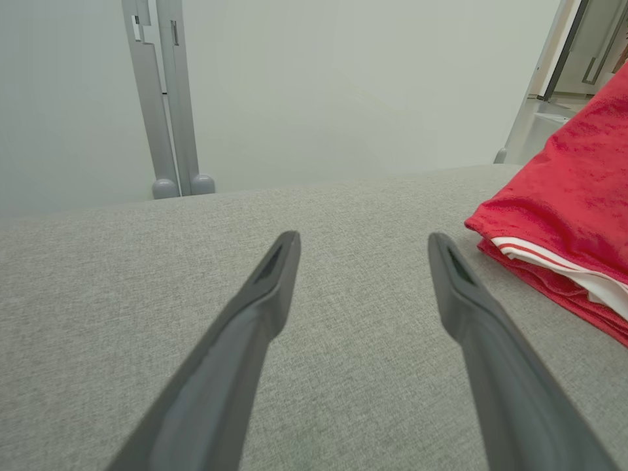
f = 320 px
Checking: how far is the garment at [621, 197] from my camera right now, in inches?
About 8.4 inches.

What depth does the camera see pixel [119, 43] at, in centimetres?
50.0 centimetres from the camera.

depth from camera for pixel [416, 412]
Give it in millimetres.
It's roughly 161 millimetres from the lens.

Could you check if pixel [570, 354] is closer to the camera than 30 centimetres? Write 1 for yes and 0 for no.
1

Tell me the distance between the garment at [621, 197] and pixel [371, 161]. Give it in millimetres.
632 millimetres or so.

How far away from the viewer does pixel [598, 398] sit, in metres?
Maybe 0.171 metres.

